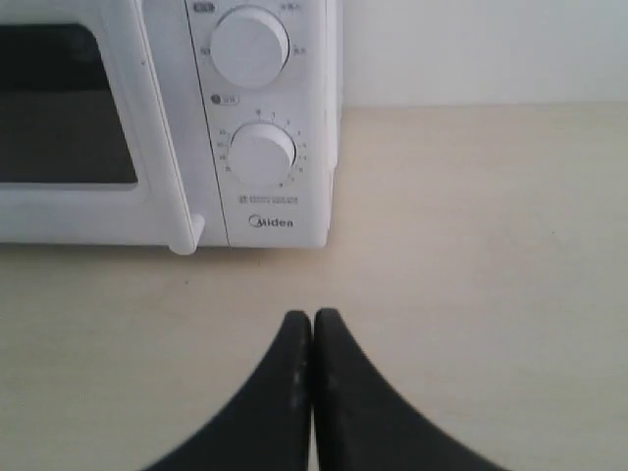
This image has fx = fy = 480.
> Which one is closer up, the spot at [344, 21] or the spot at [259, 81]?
The spot at [259, 81] sits closer.
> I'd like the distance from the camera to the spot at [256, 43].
About 28.1 centimetres from the camera.
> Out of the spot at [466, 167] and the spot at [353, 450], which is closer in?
It's the spot at [353, 450].
